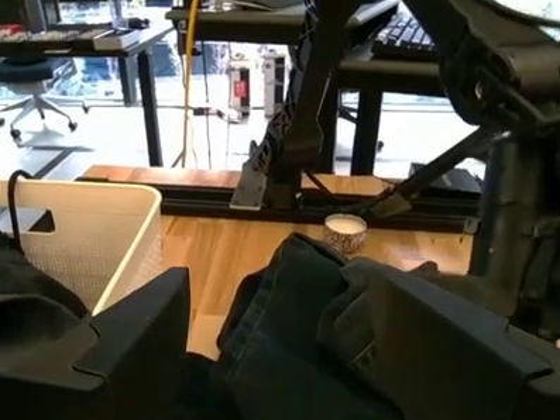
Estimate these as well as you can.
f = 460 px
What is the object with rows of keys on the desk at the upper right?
A keyboard
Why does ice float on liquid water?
Ice floats because it is less dense than liquid water.
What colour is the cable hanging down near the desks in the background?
Yellow
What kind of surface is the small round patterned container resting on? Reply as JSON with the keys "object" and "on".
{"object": "small round patterned container", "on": "wooden tabletop"}
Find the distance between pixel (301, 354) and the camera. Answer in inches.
Its depth is about 14.8 inches.
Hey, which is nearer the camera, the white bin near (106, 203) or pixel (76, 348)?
Pixel (76, 348) is nearer.
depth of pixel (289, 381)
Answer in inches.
Approximately 13.9 inches.
